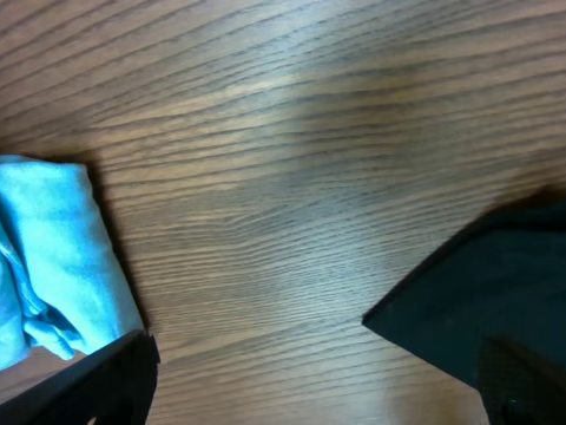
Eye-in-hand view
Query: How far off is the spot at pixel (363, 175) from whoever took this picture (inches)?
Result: 8.5 inches.
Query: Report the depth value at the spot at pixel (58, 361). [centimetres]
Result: 32.6 centimetres.
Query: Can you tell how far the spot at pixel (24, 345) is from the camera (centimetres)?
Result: 26.3 centimetres.
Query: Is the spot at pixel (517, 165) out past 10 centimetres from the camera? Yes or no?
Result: Yes.
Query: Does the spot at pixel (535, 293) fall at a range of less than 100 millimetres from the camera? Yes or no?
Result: No.
